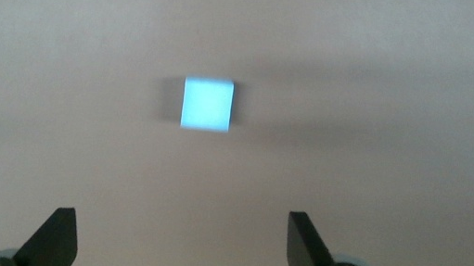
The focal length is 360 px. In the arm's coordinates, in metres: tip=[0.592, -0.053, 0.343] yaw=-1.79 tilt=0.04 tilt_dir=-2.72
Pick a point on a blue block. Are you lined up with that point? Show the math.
Blue block: pixel (208, 104)
Going straight down, the gripper lands at: (192, 118)
Offset right in the image ≈ 0.021 m
Offset up in the image ≈ 0.017 m
Image right, in the arm's axes = (cos(yaw), sin(yaw)) = (cos(-1.79), sin(-1.79)) = (-0.217, -0.976)
Image up, in the arm's axes = (-sin(yaw), cos(yaw)) = (0.976, -0.217)
Move = offset right · image right + offset up · image up = 0.021 · (-0.217, -0.976) + 0.017 · (0.976, -0.217) = (0.012, -0.024) m
Goal = tip + move = (0.592, -0.053) + (0.012, -0.024) = (0.604, -0.077) m
Distance to move = √(0.012² + (-0.024)²) = 0.027 m
Lined up (within 0.02 m)? 0.027 ≥ 0.02, so no
